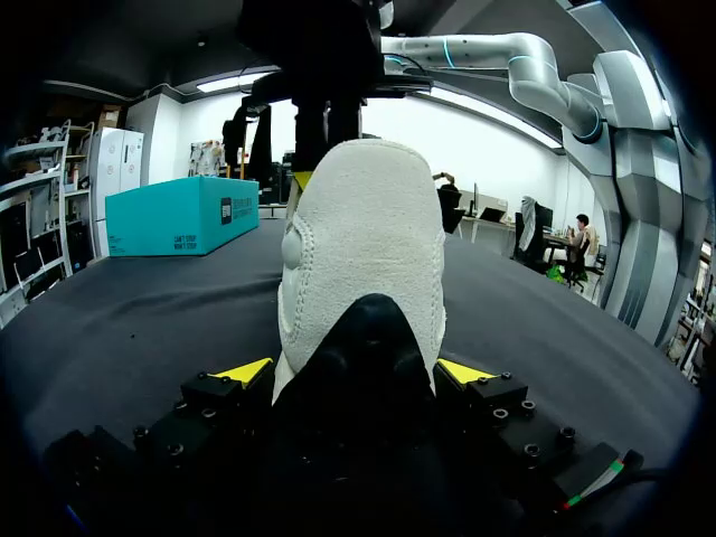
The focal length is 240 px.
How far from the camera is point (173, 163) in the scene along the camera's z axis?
256.2cm

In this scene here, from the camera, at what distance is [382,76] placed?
11.1cm

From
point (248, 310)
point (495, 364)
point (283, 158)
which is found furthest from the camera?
point (283, 158)

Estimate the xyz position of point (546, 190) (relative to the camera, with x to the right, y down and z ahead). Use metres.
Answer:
(3.677, -1.610, 3.259)

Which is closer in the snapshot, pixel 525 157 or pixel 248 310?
pixel 248 310

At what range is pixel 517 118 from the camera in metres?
2.439

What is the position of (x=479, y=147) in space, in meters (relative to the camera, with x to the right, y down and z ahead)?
(1.921, -1.981, 2.944)

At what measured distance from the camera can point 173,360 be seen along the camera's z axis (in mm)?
117

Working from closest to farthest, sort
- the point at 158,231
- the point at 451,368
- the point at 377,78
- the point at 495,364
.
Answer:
the point at 451,368
the point at 377,78
the point at 495,364
the point at 158,231

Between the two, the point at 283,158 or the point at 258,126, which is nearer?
the point at 258,126

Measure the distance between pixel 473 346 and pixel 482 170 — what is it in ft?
12.660

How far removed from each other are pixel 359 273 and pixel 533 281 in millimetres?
410

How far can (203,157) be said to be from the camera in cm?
263.6

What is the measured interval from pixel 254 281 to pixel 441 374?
23.5 cm

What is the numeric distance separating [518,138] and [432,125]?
175.7 cm

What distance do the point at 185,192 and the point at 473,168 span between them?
376.8 centimetres

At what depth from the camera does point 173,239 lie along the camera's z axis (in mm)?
331

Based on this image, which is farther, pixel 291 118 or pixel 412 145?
pixel 412 145

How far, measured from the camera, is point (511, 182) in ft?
10.395

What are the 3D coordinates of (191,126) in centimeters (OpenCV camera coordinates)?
(-251.1, -224.5, 242.3)

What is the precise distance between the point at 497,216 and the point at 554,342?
3.438 meters

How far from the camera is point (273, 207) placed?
8.186ft

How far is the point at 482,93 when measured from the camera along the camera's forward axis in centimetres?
230.6
